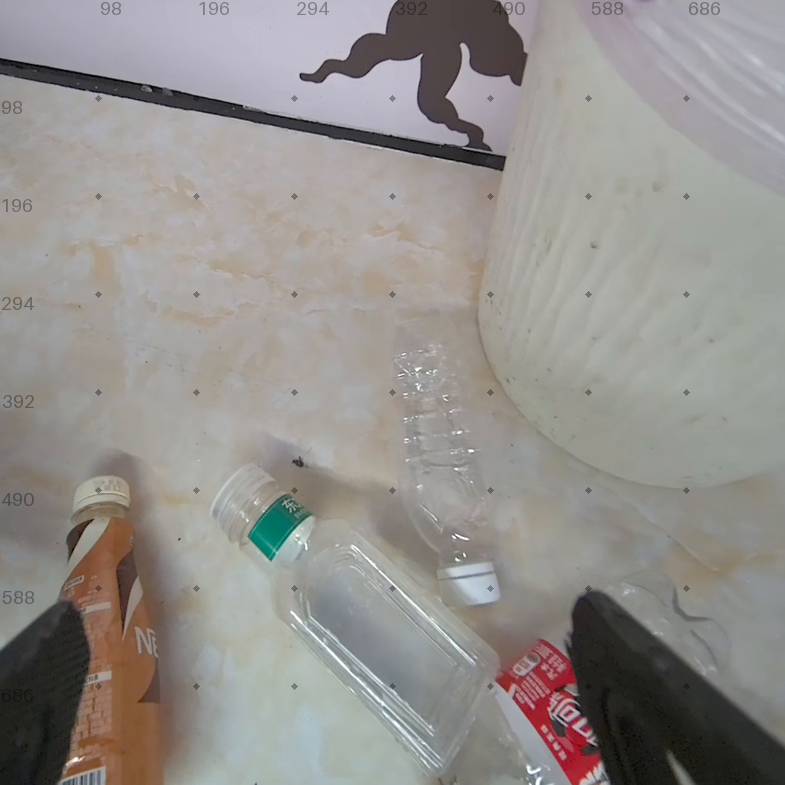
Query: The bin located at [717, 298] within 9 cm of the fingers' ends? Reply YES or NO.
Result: NO
